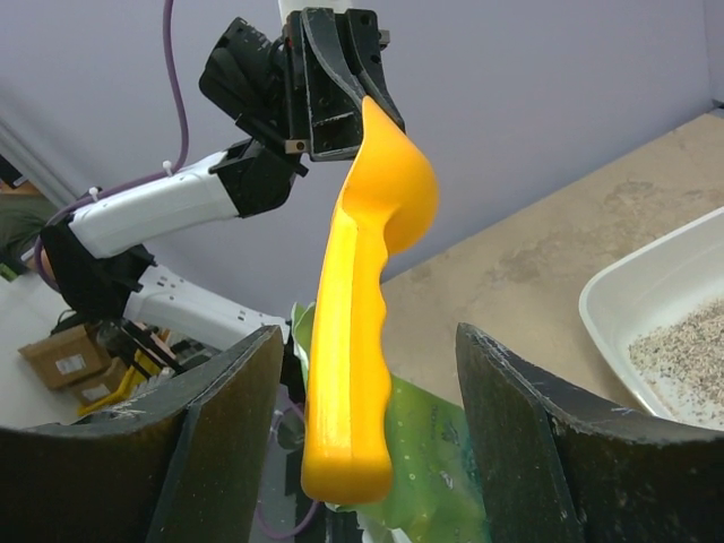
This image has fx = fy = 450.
From point (453, 61) to the bag at pixel (437, 451) it is 60.6 centimeters.
The distance separating point (225, 250) and point (71, 79) is roughly 35.0 centimeters.
In this image, point (102, 356) is behind the bag at pixel (437, 451) by roughly 198.7 centimeters.
